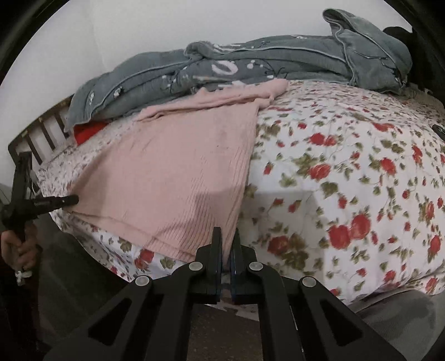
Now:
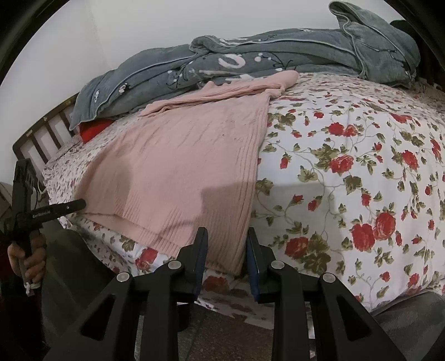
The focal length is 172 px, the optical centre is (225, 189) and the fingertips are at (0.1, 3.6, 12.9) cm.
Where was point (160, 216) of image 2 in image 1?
[155, 219]
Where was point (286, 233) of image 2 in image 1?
[268, 232]
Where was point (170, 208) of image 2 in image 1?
[164, 211]
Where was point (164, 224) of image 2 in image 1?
[159, 226]
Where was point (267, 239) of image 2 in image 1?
[252, 237]
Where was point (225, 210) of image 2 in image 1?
[215, 213]
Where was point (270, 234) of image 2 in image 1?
[255, 233]
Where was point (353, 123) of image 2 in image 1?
[334, 133]
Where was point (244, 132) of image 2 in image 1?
[233, 141]
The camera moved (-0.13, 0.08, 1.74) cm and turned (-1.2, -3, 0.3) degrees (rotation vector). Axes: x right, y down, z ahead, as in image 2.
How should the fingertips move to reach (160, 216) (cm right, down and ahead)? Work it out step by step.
Match in image 1: (155, 219)
Lens distortion: small
With the camera's turn undone = (155, 219) rotated by (1.2, 3, -0.3) degrees = (166, 215)
Parallax in x = 166 - 160 = 6 px, too small to triangulate
Depth ≈ 14.6 cm
Right of the camera ≈ -5.9 cm
Down from the camera ≈ 2.5 cm
Offset = (right, down, depth) - fingertips = (-5.9, 2.5, 14.6) - (0.1, 3.6, 12.9) = (-6.0, -1.1, 1.7) cm
Would closing now pinch that exact spot? no
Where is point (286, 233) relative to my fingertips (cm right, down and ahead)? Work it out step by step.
Match in image 1: (268, 232)
Lens distortion: small
With the camera's turn undone = (268, 232) rotated by (1.2, 3, -0.3) degrees = (278, 229)
Parallax in x = 278 - 286 = -8 px, too small to triangulate
Depth ≈ 11.5 cm
Right of the camera ≈ 4.3 cm
Down from the camera ≈ 3.1 cm
Offset = (right, down, depth) - fingertips = (4.3, 3.1, 11.5) - (0.1, 3.6, 12.9) = (4.2, -0.5, -1.4) cm
Would closing now pinch that exact spot? maybe
